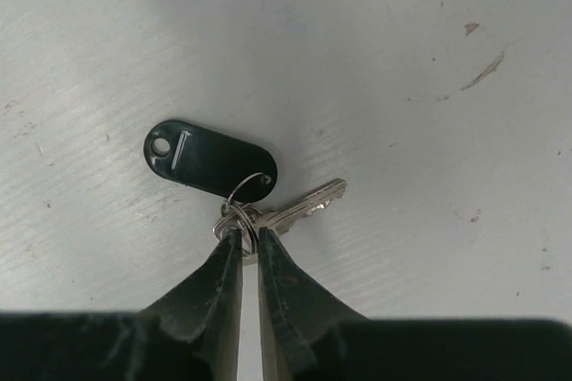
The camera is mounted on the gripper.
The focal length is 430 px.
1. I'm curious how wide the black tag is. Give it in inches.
0.8 inches.
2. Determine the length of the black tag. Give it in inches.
1.9 inches.
